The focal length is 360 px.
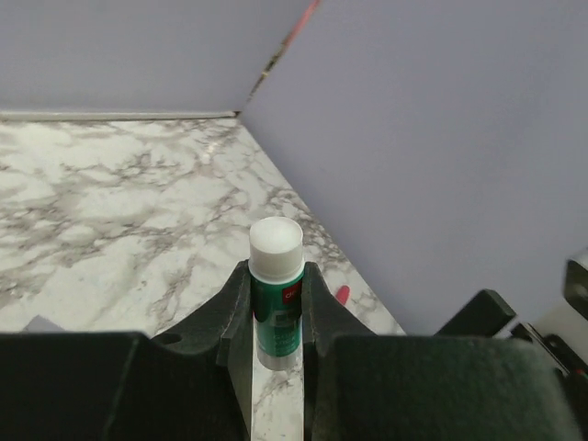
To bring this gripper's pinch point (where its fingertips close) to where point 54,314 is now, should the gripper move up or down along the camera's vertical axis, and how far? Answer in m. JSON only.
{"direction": "down", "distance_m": 0.079}

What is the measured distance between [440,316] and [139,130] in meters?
0.722

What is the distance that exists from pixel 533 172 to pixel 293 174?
501 mm

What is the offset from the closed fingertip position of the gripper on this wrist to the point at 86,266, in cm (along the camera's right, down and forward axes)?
(-25.3, 3.3, 29.2)

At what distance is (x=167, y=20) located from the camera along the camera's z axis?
564 millimetres

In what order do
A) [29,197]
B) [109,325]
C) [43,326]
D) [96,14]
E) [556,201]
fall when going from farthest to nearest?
[556,201]
[96,14]
[29,197]
[109,325]
[43,326]

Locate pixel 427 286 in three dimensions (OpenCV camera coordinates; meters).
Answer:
(0.287, 0.134, 0.788)

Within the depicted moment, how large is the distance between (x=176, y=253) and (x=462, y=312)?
429mm

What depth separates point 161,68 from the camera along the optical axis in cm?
63.5

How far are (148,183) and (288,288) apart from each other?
52.8 centimetres

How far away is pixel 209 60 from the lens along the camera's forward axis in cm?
70.3

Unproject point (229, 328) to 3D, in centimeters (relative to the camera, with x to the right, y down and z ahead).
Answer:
(-1.5, 2.3, 8.2)

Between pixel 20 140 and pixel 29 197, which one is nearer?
pixel 29 197

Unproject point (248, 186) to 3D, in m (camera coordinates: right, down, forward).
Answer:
(-0.102, -0.082, 0.757)

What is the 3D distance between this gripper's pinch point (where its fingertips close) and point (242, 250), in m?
0.492

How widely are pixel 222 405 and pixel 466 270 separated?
2.522 ft

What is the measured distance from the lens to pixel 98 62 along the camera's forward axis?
1.783 ft

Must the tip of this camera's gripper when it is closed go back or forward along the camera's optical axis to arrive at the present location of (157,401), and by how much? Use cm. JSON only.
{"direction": "back", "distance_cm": 11.0}

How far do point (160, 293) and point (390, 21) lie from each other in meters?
0.647

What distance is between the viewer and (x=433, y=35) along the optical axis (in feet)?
2.175

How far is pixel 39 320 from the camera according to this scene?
1.235 ft

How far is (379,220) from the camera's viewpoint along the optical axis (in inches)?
31.85

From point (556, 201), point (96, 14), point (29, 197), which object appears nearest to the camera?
point (29, 197)

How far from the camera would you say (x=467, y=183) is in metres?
0.697

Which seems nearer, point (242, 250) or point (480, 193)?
point (242, 250)

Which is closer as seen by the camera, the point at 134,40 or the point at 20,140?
the point at 20,140

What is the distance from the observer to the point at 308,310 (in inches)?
3.73
